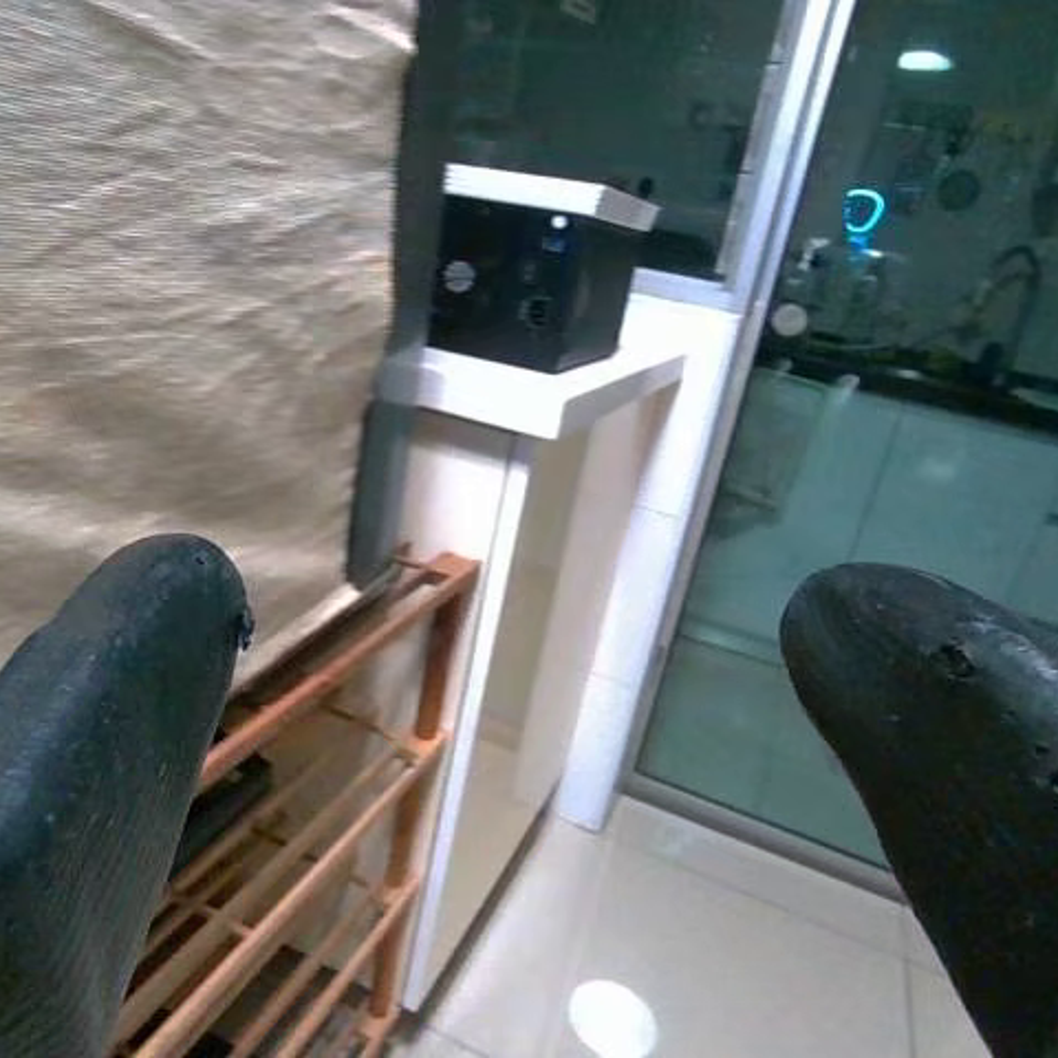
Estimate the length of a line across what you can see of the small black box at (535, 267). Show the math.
Real size ≈ 15.6 cm
Opposite edges: (514, 365), (554, 180)
Size in the image = √((554 - 514)² + (365 - 180)²) = 189 px
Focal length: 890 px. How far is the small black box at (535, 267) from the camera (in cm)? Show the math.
Distance from the camera = focal length · real size / size in the image = 890 · 15.6 / 189 = 73.5 cm
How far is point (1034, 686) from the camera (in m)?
0.068
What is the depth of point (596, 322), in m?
0.826
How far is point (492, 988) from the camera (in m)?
1.005
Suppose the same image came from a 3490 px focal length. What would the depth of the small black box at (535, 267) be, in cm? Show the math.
Distance from the camera = focal length · real size / size in the image = 3490 · 15.6 / 189 = 288.1 cm
